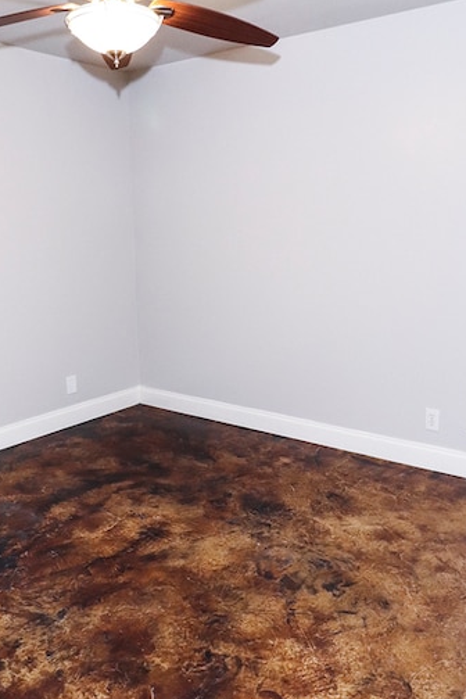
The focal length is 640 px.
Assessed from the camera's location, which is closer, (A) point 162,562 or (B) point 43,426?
(A) point 162,562

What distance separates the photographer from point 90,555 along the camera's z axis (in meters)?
2.98

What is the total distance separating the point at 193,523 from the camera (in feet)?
10.7

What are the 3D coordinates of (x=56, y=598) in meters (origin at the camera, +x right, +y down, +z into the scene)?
(-0.72, 1.01, 2.65)

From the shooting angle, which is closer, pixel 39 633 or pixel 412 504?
pixel 39 633

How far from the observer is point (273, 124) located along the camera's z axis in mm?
4089

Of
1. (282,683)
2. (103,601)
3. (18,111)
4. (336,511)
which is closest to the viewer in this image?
(282,683)

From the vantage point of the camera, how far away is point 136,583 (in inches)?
108

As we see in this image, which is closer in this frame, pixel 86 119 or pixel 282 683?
pixel 282 683

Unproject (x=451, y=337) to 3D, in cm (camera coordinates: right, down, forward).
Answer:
(123, -7, 368)

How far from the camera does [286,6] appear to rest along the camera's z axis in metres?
3.27

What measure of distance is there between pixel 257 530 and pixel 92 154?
290 centimetres

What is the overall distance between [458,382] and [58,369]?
267 cm

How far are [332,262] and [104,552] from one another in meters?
2.17

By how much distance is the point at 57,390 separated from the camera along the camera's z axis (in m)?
4.58

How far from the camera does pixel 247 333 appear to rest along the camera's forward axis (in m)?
4.52

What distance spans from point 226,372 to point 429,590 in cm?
232

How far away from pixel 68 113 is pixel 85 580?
3093 mm

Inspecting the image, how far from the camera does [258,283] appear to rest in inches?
173

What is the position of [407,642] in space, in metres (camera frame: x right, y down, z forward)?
(0.62, 1.04, 2.37)

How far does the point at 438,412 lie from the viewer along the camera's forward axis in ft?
12.5

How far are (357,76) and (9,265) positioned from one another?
2.46m

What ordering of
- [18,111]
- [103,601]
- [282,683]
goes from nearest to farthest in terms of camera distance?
[282,683]
[103,601]
[18,111]
